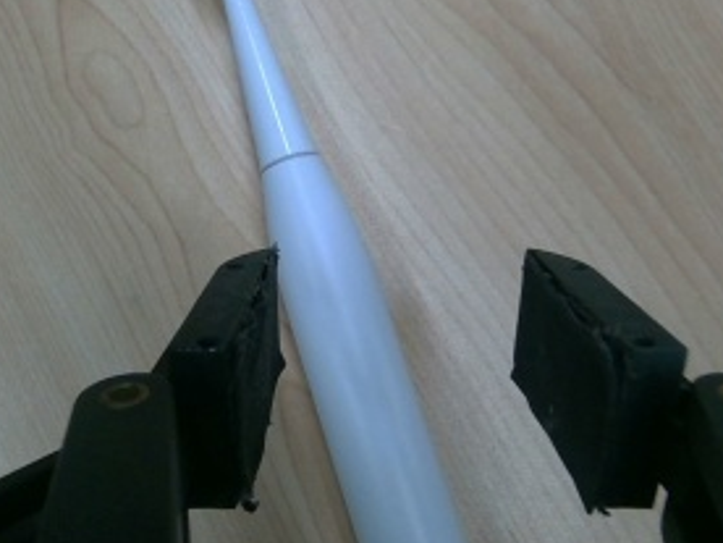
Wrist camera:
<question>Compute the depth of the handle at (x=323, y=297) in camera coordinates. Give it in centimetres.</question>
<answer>The camera is 14.0 cm from the handle at (x=323, y=297).</answer>
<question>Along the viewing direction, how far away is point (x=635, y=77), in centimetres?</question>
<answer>17.2 cm.</answer>
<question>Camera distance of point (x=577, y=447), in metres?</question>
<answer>Roughly 0.081 m from the viewpoint.</answer>
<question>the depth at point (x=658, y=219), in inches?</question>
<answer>Looks like 6.6 in.</answer>
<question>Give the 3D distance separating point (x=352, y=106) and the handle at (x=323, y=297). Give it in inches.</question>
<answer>2.3 in or so.</answer>
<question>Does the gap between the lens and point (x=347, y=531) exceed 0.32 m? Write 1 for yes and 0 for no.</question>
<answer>0</answer>
